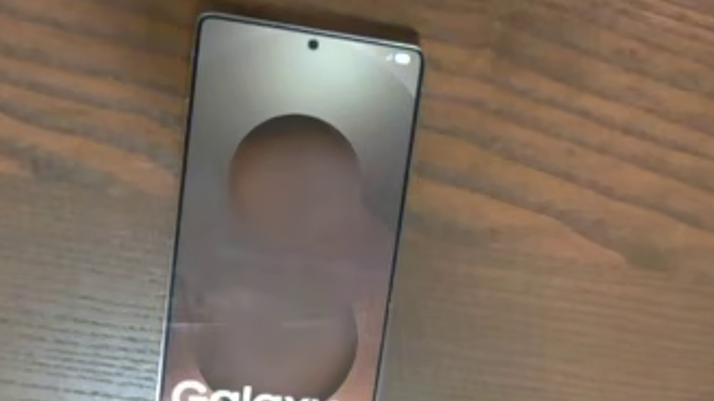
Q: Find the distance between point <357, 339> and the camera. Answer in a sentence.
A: It's about 247mm away.
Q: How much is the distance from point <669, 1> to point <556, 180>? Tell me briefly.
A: ~79mm
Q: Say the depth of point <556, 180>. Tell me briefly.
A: Estimated at 265mm.
